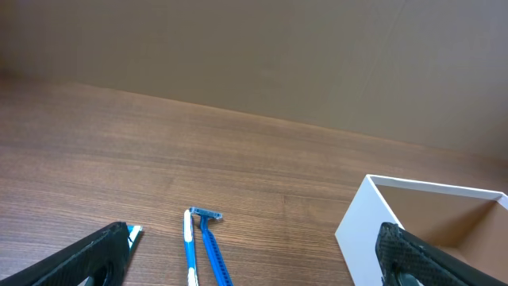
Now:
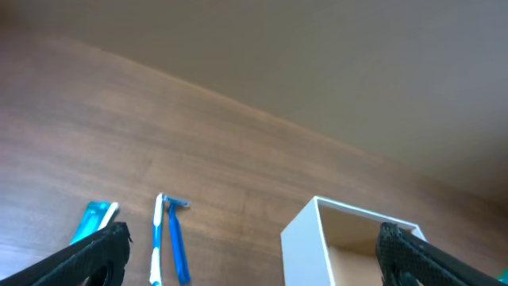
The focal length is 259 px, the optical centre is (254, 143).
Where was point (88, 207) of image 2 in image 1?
hidden
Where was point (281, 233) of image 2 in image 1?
[335, 234]
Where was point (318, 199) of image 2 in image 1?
[373, 177]
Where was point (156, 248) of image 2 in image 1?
[192, 267]
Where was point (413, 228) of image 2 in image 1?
[500, 196]
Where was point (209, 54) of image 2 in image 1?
[215, 70]
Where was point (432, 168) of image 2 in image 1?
[482, 144]
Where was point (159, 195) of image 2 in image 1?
[187, 210]
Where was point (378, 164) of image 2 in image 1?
[419, 151]
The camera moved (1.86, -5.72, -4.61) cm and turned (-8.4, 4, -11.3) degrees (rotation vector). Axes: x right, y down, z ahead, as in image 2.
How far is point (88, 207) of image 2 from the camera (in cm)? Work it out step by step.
Match in image 1: hidden, so can't triangulate
Depth ≈ 31.1 cm
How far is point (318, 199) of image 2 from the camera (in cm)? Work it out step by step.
Match in image 1: (373, 177)
Lens distortion: small
Corrected for the turn = (373, 177) rotated by (8.4, -4, 11.3) degrees = (345, 159)
Disparity in y = 159 − 199 = -40 px
Pixels from centre = 159 − 143 = 16 px
Depth = (focal length × move down − pixels from centre × move ahead) ÷ disparity = (259 × (-5.72) − 16 × (-4.61)) ÷ (-40) = (-1481.48 − (-73.76)) ÷ (-40) = -1407.72 ÷ (-40) = 35.2 cm
